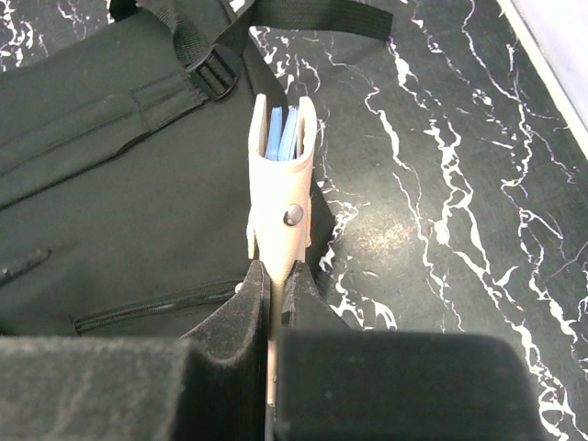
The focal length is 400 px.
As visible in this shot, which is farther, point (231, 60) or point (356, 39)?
point (356, 39)

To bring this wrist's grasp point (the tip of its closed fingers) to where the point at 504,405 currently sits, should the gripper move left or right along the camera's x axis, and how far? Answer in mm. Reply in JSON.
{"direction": "right", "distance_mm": 21}

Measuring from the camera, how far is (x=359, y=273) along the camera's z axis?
35.8 cm

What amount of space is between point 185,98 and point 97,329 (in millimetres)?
202

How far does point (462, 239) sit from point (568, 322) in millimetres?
107

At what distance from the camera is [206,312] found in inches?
12.40

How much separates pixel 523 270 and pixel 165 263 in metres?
0.298

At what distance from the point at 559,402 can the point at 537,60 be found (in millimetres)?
302

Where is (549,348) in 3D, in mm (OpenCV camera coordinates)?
(211, 105, 319)

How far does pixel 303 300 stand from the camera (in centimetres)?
10.1

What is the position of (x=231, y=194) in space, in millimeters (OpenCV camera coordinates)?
(-47, -20, 307)

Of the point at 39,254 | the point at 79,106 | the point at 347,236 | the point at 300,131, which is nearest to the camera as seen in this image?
the point at 300,131

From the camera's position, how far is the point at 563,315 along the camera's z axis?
32.1 centimetres

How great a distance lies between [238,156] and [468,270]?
218 millimetres

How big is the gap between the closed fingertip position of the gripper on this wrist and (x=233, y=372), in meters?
0.102

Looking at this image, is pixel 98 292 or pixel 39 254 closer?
pixel 39 254

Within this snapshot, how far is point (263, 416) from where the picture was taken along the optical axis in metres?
0.082

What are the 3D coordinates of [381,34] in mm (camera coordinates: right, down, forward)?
(86, -182, 387)

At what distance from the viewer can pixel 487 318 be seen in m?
0.332

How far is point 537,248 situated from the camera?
335 mm

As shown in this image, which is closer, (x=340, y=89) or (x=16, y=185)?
(x=16, y=185)

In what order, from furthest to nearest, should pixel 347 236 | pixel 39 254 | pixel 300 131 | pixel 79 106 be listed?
1. pixel 347 236
2. pixel 79 106
3. pixel 39 254
4. pixel 300 131

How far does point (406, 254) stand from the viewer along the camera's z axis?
35.4 cm

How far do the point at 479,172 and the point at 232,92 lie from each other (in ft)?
0.743

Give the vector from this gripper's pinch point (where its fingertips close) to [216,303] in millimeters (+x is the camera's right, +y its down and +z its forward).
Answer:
(-56, 46, 165)

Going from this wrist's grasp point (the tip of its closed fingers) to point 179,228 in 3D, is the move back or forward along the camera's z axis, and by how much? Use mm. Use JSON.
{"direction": "forward", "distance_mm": 164}

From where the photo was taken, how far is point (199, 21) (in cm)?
31.2
